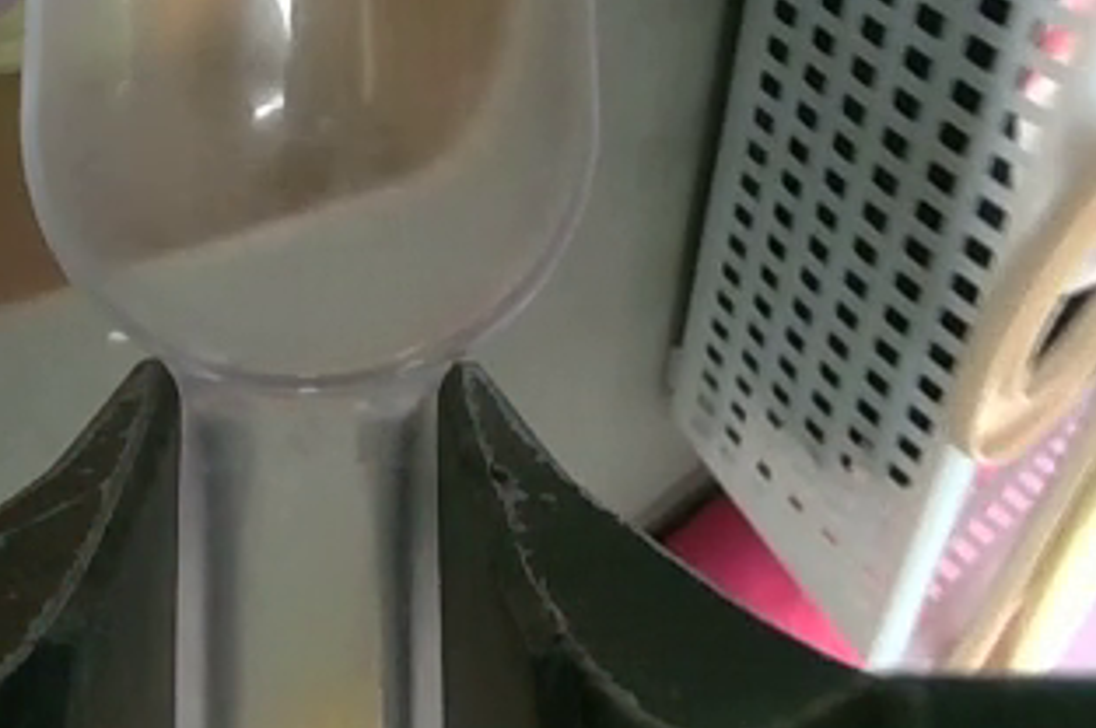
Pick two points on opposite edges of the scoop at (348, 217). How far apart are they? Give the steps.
Actual span ≈ 5.4 cm
Edges: (40, 217), (576, 217)
Apparent span = 576 − 40 = 536 px
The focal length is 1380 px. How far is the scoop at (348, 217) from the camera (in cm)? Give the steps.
Distance from the camera = focal length × actual span ÷ apparent span = 1380 × 5.4 ÷ 536 = 13.9 cm
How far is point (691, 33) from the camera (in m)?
0.343
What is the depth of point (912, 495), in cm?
32.7
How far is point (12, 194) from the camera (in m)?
0.176
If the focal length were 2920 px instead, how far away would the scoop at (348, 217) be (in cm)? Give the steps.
Distance from the camera = focal length × actual span ÷ apparent span = 2920 × 5.4 ÷ 536 = 29.4 cm
